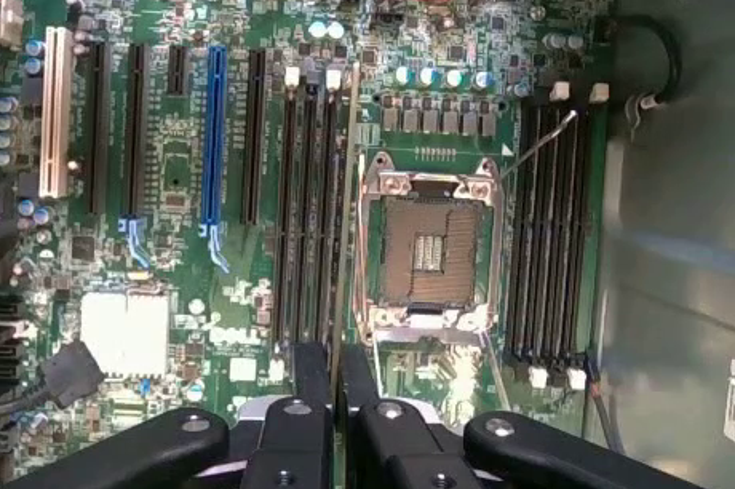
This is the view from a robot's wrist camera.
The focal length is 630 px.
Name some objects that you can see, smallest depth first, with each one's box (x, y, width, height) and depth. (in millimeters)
- black RAM slot: [121, 45, 28, 174], 318 mm
- black RAM slot: [166, 43, 23, 53], 319 mm
- black RAM slot: [85, 43, 25, 171], 320 mm
- blue expansion slot: [200, 45, 28, 228], 322 mm
- black RAM slot: [241, 50, 26, 175], 322 mm
- black RAM slot: [272, 89, 27, 253], 325 mm
- black RAM slot: [313, 93, 27, 249], 329 mm
- black RAM slot: [292, 85, 26, 257], 330 mm
- black RAM slot: [507, 105, 28, 255], 333 mm

